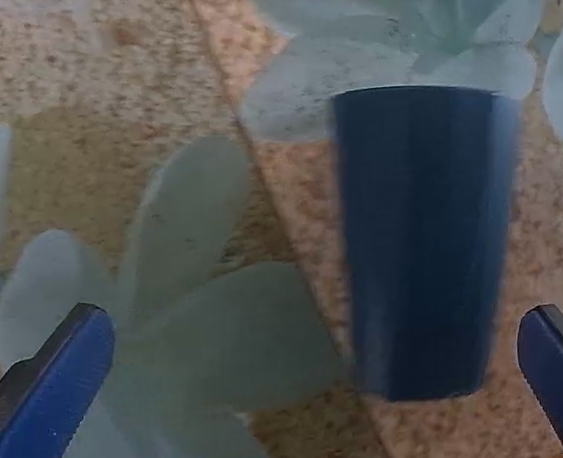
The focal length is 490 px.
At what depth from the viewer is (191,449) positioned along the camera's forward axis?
0.228 meters

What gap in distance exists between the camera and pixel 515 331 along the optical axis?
22.5 centimetres

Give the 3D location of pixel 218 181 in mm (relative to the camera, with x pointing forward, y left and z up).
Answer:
(225, 29, 22)

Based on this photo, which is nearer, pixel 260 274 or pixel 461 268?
pixel 461 268

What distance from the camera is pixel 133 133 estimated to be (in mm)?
225

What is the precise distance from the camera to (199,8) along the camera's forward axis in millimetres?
223

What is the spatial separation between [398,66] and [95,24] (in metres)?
0.158

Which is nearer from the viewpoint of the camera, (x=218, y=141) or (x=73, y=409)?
(x=73, y=409)

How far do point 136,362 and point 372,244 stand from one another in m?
0.133

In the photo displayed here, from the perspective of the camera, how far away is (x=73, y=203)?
0.226 m

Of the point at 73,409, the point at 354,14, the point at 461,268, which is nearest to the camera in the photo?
the point at 73,409

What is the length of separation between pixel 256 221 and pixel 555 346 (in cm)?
15.3

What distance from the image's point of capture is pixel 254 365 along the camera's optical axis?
0.743ft

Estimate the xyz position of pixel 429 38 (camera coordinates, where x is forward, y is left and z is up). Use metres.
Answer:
(0.221, -0.074, 0.095)

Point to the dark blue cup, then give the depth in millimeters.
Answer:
[425,246], 161 millimeters

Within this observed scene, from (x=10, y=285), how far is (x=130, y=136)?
10.4cm

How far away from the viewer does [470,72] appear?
221 millimetres

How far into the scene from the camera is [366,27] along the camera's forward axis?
22.2cm
